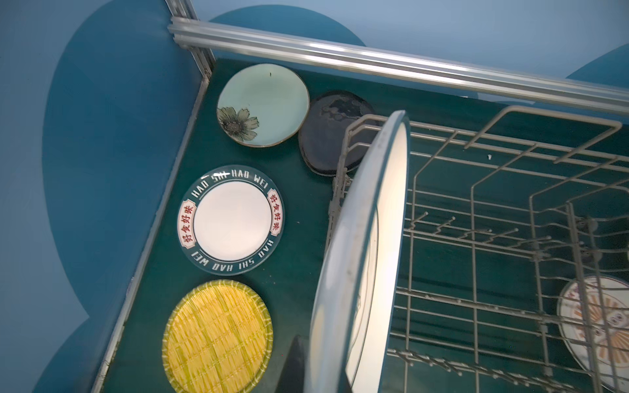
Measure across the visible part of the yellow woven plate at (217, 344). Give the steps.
True size ≈ 17.9 cm
Opposite edges: (163, 336), (272, 336)
Apparent size = 272 - 163 = 109 px
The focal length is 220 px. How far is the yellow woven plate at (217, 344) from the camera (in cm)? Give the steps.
Distance from the camera = focal length * true size / apparent size = 220 * 17.9 / 109 = 36.1 cm
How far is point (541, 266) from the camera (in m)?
0.401
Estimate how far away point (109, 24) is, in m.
0.337
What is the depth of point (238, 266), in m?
0.391
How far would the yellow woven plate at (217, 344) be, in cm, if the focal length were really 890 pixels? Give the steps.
Distance from the camera = focal length * true size / apparent size = 890 * 17.9 / 109 = 146.2 cm
